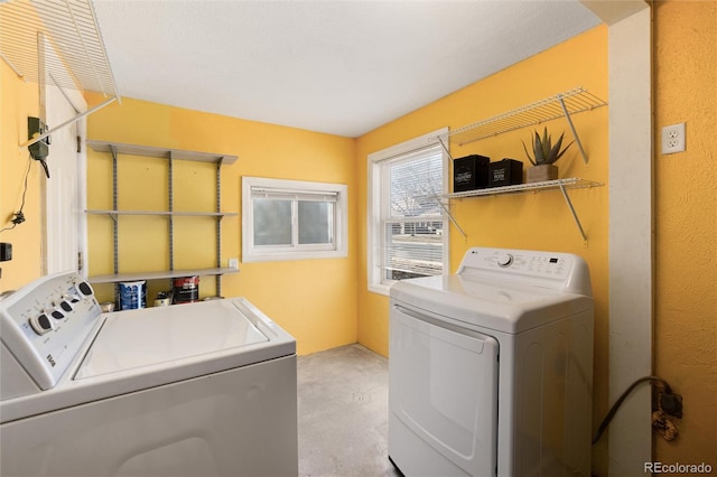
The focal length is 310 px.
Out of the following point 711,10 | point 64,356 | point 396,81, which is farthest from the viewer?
point 396,81

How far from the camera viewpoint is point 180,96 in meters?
2.47

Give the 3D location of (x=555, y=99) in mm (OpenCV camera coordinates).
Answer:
(943, -669, 1508)

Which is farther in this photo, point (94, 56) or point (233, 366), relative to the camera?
point (94, 56)

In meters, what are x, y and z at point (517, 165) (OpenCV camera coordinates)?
(0.95, -0.44, 1.89)

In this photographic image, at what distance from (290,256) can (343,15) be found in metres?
2.17

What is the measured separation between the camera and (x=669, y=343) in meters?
1.41

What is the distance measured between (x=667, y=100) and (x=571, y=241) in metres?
0.75

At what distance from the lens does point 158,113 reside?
259 centimetres

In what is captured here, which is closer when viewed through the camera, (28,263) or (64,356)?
(64,356)

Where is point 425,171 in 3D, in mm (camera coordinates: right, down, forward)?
(595, -595, 2805)

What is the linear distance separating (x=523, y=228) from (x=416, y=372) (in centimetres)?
115

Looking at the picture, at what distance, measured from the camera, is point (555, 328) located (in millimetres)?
1283

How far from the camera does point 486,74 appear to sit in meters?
2.15

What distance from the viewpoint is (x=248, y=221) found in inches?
117

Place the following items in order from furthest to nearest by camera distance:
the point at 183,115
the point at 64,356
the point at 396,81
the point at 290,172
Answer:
the point at 290,172
the point at 183,115
the point at 396,81
the point at 64,356

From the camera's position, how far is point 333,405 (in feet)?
7.72

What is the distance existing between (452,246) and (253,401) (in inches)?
75.3

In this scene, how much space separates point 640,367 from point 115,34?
3130 millimetres

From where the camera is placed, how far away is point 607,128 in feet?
5.24

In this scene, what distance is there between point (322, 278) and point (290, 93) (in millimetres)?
1821

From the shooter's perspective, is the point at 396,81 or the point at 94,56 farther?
the point at 396,81

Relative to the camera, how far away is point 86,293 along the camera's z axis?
1.22m
